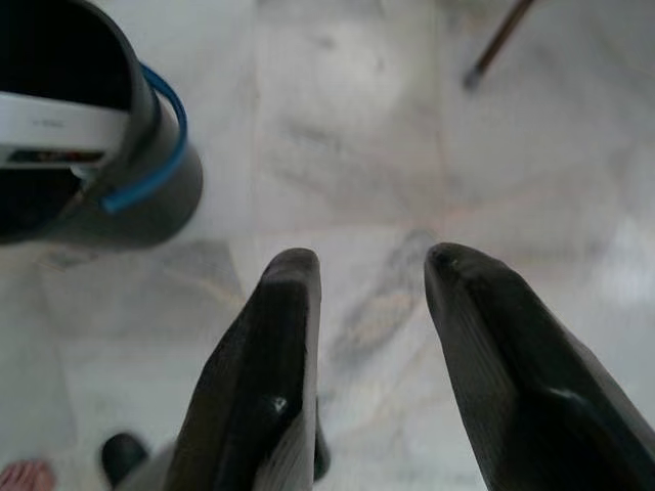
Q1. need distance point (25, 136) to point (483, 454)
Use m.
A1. 0.569 m.

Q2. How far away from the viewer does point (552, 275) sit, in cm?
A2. 66.7 cm.

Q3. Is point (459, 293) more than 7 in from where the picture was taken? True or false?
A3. False.

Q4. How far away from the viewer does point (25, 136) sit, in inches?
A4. 18.6 in.

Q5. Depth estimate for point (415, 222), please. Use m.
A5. 0.677 m.

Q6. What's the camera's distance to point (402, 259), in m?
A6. 0.666 m.

